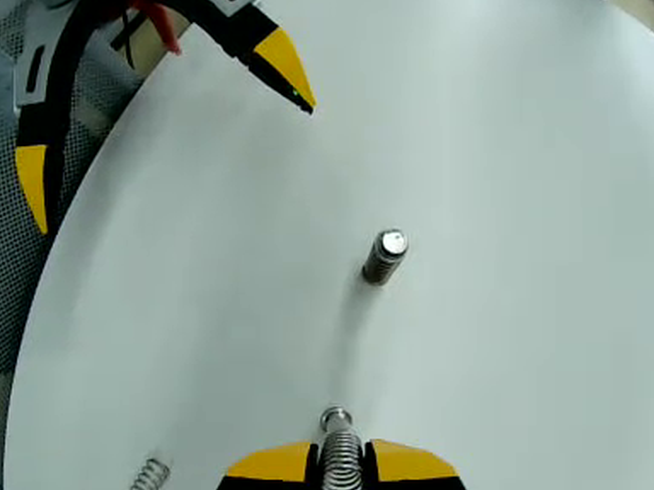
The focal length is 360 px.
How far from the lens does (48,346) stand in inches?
7.39

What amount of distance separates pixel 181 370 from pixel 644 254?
0.365 metres

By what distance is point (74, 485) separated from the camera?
0.518 ft

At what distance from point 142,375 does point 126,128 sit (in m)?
0.184

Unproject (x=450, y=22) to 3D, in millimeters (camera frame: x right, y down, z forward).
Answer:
(116, -220, 288)

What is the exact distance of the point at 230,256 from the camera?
21.0cm

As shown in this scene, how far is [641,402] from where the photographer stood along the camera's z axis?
18.0cm

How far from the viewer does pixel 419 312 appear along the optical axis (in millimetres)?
202

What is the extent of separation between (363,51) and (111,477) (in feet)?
1.194

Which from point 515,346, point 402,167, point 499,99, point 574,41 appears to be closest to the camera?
point 515,346

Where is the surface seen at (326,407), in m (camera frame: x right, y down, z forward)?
(-0.001, 0.090, 0.184)

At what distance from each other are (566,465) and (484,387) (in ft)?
0.310

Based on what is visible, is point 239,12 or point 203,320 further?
point 203,320

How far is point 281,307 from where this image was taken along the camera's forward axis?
202 mm

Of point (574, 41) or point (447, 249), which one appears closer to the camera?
point (447, 249)

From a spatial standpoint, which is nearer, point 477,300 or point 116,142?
point 477,300

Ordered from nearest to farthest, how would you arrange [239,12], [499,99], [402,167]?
[239,12], [402,167], [499,99]

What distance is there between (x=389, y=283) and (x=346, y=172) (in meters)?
0.077

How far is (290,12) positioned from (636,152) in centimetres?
36.3

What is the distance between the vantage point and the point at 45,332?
19.0 centimetres

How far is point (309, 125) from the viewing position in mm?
241

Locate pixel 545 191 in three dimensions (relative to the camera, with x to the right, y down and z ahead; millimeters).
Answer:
(162, -43, 231)

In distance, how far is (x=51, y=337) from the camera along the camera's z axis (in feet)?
0.623
